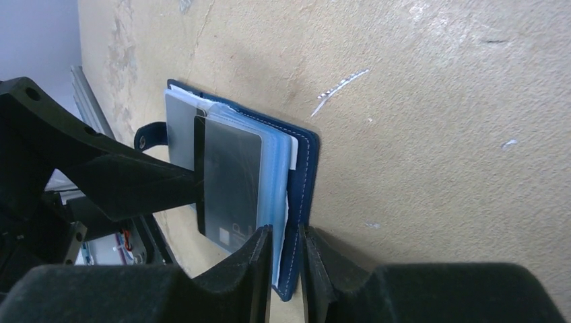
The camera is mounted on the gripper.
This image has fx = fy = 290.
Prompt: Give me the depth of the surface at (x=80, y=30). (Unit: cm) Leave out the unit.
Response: 45.0

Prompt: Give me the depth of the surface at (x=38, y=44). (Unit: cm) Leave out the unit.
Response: 46.5

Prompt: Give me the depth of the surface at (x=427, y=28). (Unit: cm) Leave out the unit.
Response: 9.4

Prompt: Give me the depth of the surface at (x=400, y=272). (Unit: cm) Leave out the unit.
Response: 3.3

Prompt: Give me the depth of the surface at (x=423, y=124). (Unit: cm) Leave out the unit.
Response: 10.1

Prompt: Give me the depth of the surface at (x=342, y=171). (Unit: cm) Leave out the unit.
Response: 13.0

